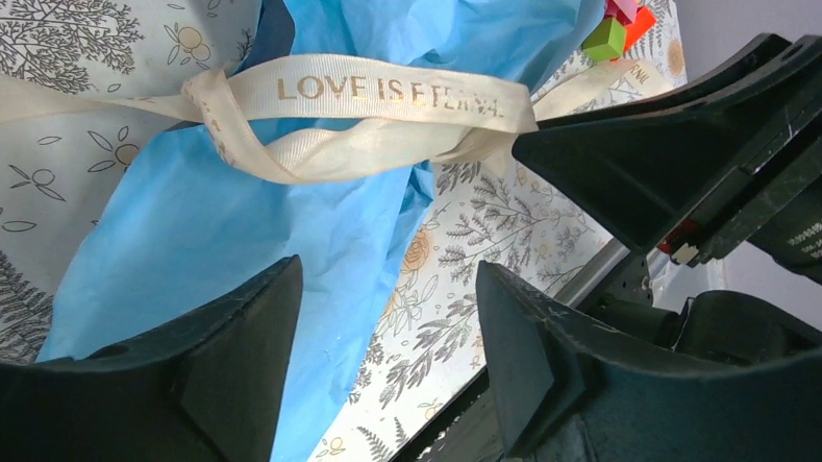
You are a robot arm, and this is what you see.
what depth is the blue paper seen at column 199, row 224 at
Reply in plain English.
By my estimate, the blue paper seen at column 199, row 224 is 15.9 centimetres from the camera.
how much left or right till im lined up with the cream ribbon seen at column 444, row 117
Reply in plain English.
The TCP must translate sideways to align with the cream ribbon, by 2.3 centimetres to the right.
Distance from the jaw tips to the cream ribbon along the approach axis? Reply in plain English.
The fingertips would draw level with the cream ribbon after a forward move of 7.5 centimetres.
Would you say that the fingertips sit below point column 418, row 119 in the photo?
Yes.
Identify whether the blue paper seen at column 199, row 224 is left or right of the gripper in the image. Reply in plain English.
To center on the blue paper seen at column 199, row 224, the arm must translate left.
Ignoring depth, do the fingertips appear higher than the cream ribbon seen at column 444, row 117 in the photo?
No.
